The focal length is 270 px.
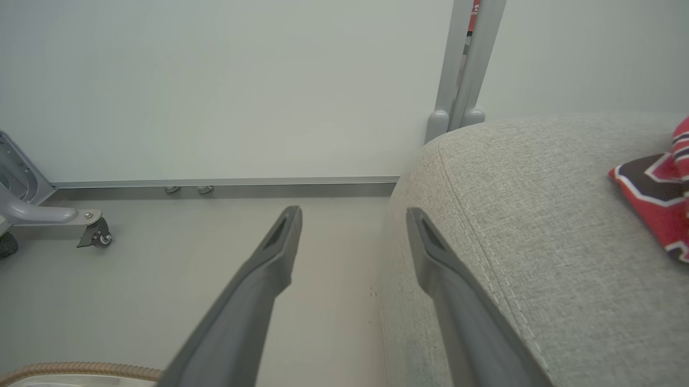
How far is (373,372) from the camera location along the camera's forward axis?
0.377 m

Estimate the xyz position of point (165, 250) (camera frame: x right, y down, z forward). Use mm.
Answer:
(-381, 123, 558)

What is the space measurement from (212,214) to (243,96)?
0.993 feet

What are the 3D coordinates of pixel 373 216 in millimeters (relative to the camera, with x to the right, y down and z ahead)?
(69, 55, 605)

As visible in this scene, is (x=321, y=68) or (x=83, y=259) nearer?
(x=321, y=68)

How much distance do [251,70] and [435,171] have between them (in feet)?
1.256

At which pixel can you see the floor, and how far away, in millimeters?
(162, 280), 502 millimeters

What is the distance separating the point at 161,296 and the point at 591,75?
2.855ft

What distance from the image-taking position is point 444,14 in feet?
1.306

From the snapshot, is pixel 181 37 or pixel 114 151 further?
pixel 114 151

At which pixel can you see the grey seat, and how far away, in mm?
(538,215), 150 mm

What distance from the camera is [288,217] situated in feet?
0.334

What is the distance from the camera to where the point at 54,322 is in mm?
441

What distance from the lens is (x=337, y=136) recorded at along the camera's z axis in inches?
21.06

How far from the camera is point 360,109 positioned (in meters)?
0.498

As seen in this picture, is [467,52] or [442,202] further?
[467,52]

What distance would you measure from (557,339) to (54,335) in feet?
2.285

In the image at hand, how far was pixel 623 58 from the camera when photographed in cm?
42.5

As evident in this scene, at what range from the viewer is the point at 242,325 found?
0.064 m
